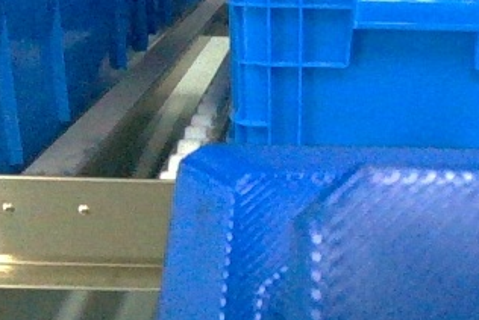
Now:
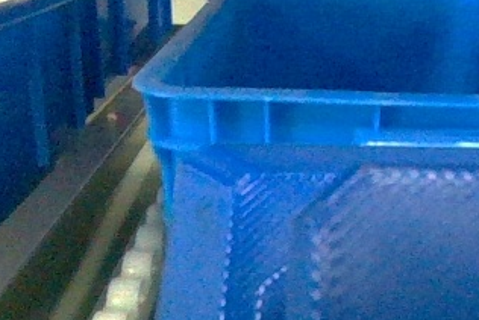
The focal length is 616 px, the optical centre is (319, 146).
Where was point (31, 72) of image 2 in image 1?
out of view
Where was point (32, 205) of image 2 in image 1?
[123, 86]
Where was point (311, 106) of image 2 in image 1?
out of view
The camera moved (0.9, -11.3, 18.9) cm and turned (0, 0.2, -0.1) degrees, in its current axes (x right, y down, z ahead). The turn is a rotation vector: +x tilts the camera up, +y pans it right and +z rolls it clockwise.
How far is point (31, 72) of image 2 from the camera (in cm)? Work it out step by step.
In image 1: out of view, so can't triangulate
Estimated depth ≈ 52.7 cm
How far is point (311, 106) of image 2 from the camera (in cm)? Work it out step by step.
In image 1: out of view, so can't triangulate
Estimated depth ≈ 28.5 cm
